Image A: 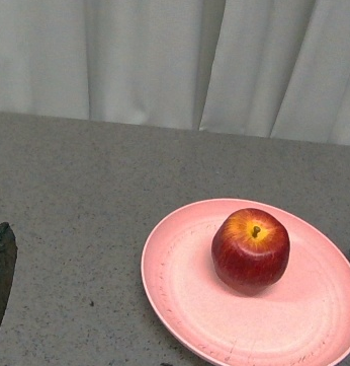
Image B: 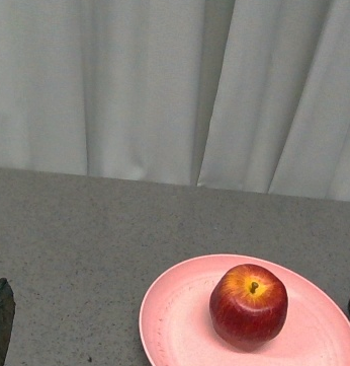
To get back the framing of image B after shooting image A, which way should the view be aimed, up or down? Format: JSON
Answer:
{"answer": "up"}
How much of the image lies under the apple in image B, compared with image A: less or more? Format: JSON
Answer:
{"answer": "less"}
